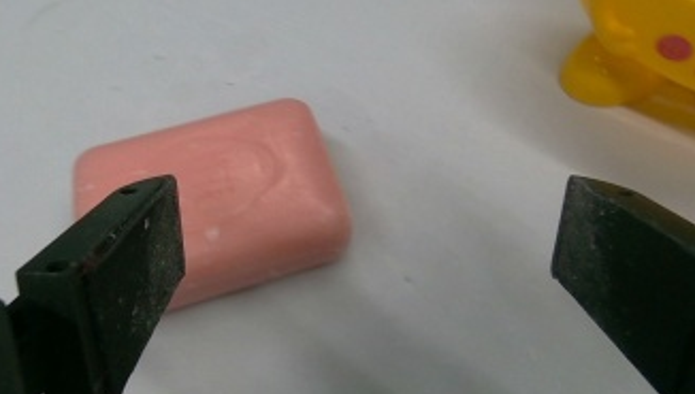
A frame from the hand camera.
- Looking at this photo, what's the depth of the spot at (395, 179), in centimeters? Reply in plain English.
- Somewhere near 16.7 cm.
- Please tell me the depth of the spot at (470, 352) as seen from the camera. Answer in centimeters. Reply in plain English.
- I'd estimate 13.8 cm.
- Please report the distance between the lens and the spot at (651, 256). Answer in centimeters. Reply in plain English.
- 7.5 cm or so.
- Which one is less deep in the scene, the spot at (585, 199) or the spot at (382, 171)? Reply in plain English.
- Going with the spot at (585, 199).
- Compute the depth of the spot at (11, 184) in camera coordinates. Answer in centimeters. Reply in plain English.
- It's 16.7 cm away.
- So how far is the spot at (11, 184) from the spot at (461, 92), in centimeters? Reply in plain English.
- Just about 17.6 cm.
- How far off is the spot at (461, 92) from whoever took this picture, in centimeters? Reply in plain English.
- The camera is 18.7 cm from the spot at (461, 92).
